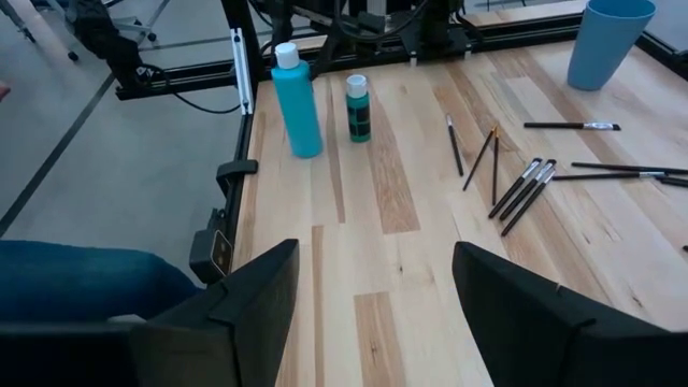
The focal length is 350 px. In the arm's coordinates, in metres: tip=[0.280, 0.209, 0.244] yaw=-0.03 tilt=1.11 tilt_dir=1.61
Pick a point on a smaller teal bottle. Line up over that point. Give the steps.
Smaller teal bottle: pixel (357, 108)
Going straight down, the gripper lands: below the image
Offset right in the image: about -0.017 m
Offset up in the image: about 0.373 m
Image right, in the arm's axes = (cos(yaw), sin(yaw)) = (cos(-0.03), sin(-0.03)) = (1.000, -0.030)
Image up, in the arm's axes = (-sin(yaw), cos(yaw)) = (0.030, 1.000)
Move = offset right * image right + offset up * image up = -0.017 * (1.000, -0.030) + 0.373 * (0.030, 1.000) = (-0.006, 0.374) m
Goal = tip + move = (0.280, 0.209) + (-0.006, 0.374) = (0.274, 0.583) m
Distance to move = sqrt((-0.006)^2 + 0.374^2) = 0.374 m
Lined up already (within 0.02 m)? 0.374 >= 0.02, so no
